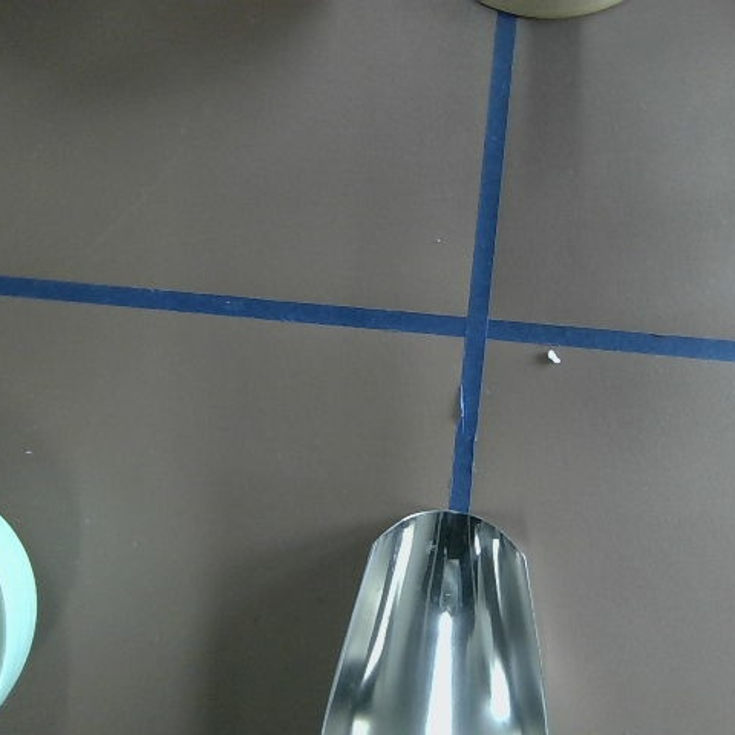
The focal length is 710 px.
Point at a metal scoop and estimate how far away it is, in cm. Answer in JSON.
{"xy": [441, 643], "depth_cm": 31.9}
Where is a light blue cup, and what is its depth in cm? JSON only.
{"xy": [13, 604], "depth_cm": 32.4}
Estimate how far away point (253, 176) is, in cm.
35.5
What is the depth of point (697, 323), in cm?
34.7
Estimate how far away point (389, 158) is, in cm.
35.4
